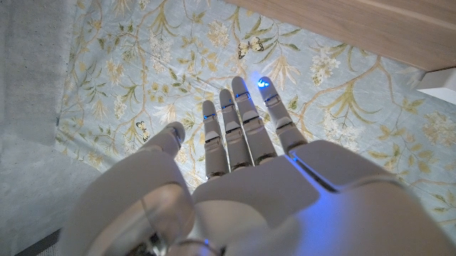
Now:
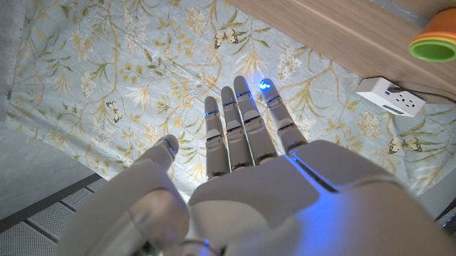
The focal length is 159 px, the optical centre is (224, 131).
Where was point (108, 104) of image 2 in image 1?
[138, 124]
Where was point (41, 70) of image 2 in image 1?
[82, 97]
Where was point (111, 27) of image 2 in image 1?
[139, 51]
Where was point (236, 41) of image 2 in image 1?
[261, 49]
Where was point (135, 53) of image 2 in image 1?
[161, 73]
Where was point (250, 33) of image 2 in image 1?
[277, 38]
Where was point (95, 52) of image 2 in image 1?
[125, 76]
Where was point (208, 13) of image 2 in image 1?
[230, 24]
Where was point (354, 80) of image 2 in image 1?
[413, 75]
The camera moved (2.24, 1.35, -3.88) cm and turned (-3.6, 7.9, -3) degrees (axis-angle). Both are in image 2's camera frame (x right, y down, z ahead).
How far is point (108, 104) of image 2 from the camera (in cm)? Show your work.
Match in image 1: (138, 124)
Lens distortion: small
Corrected for the turn = (138, 124) rotated by (3.6, -7.9, 3) degrees = (107, 107)
Shift in y = 107 - 104 = 3 px, too small to triangulate
Estimated depth: about 66.8 cm
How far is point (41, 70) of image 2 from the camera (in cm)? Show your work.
Match in image 1: (82, 97)
Lens distortion: small
Corrected for the turn = (82, 97) rotated by (3.6, -7.9, 3) degrees = (36, 71)
Shift in x = 36 - 41 = -5 px, too small to triangulate
Estimated depth: about 69.6 cm
